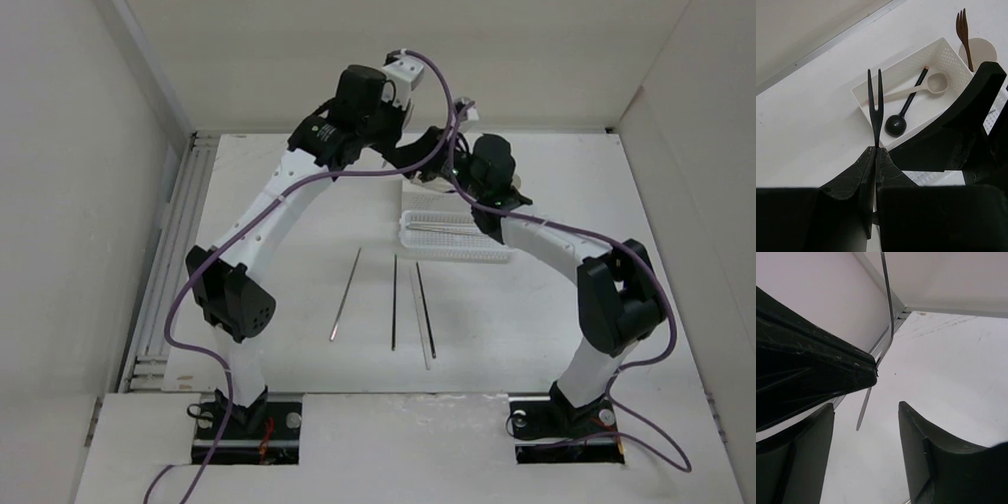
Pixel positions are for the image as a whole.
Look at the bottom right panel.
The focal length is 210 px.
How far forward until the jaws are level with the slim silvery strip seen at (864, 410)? 20.9 cm
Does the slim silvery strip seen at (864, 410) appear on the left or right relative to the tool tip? left
